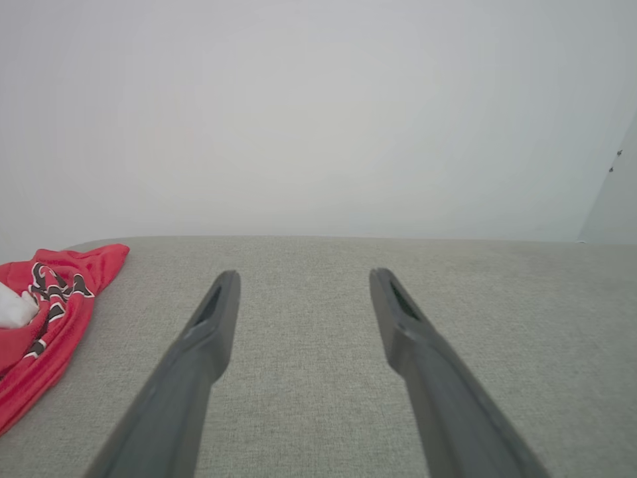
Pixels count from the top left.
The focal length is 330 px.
1. distance from camera to the spot at <401, 83>, in centimetres? Tell me briefly.
The spot at <401, 83> lies at roughly 53.7 cm from the camera.
2. distance from camera to the spot at <442, 151>, in centimetres? Tell me briefly.
The spot at <442, 151> lies at roughly 60.3 cm from the camera.
3. distance from camera to the spot at <12, 50>, in centimetres? Tell me briefly.
The spot at <12, 50> lies at roughly 43.7 cm from the camera.
4. distance from camera to the spot at <573, 370>, in centimetres? Tell me briefly.
The spot at <573, 370> lies at roughly 26.5 cm from the camera.
5. distance from camera to the spot at <247, 266>, in centimetres? Tell me briefly.
The spot at <247, 266> lies at roughly 38.9 cm from the camera.
6. distance from camera to the spot at <90, 412>, in centimetres? Tell me briefly.
The spot at <90, 412> lies at roughly 22.6 cm from the camera.
